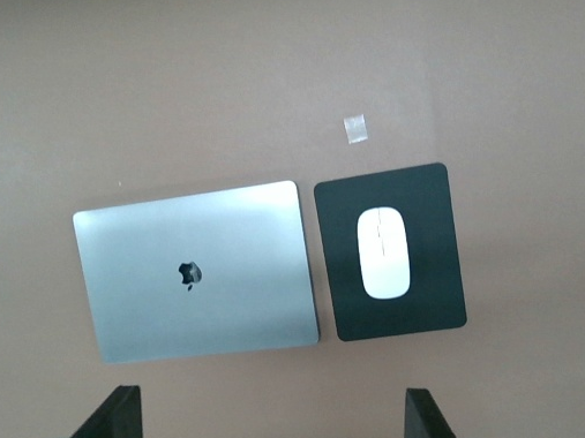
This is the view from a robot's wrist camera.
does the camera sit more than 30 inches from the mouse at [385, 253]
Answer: no
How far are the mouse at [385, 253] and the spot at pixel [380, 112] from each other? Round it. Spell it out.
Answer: seven inches
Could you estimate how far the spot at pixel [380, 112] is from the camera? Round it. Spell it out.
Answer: twenty-one inches
